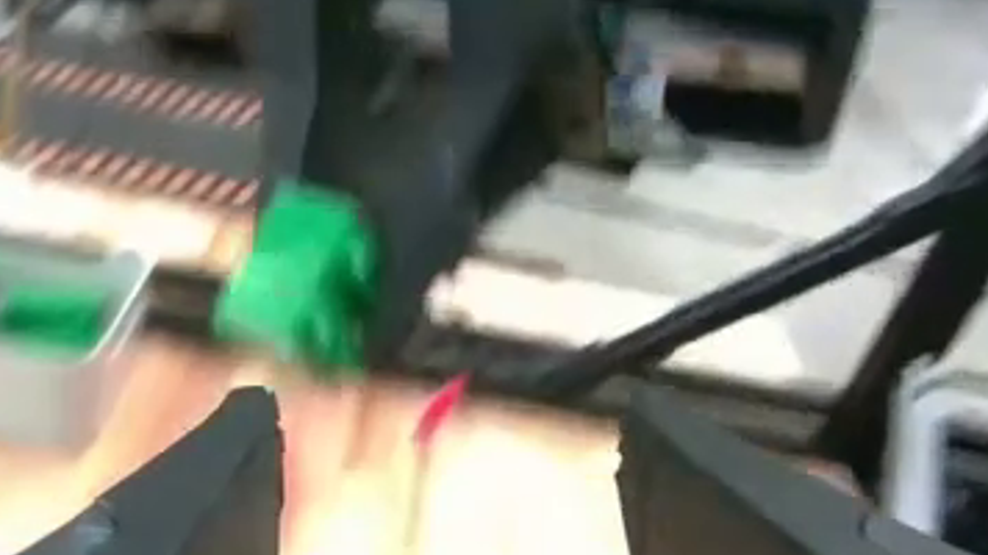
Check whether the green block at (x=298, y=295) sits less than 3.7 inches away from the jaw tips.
Yes

